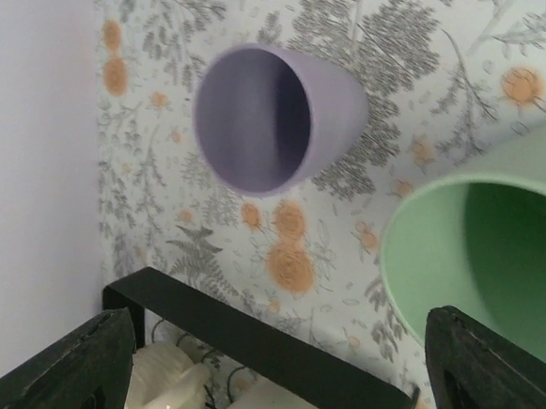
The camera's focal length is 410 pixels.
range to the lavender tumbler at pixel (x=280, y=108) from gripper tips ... 0.207 metres
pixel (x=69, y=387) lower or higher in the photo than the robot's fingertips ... lower
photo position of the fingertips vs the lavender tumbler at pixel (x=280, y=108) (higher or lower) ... lower
